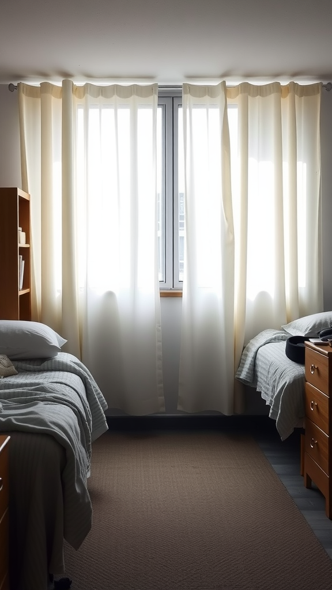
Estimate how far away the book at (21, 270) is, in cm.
335.0
